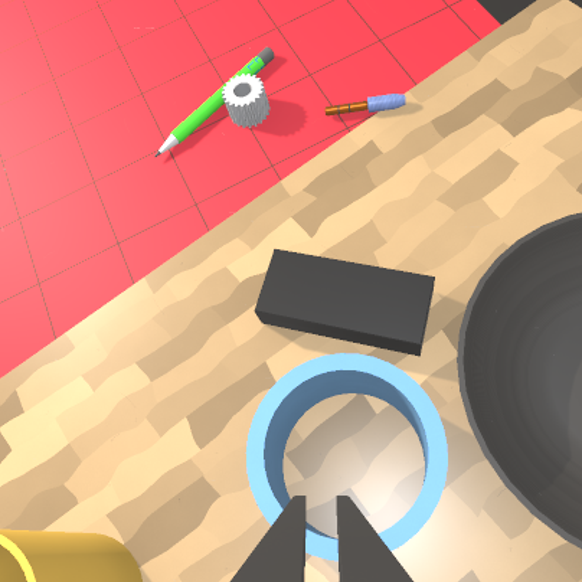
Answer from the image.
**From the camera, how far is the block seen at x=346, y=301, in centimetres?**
32.2 cm.

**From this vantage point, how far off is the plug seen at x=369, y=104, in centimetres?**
39.0 cm.

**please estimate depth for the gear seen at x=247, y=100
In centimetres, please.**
39.4 cm.

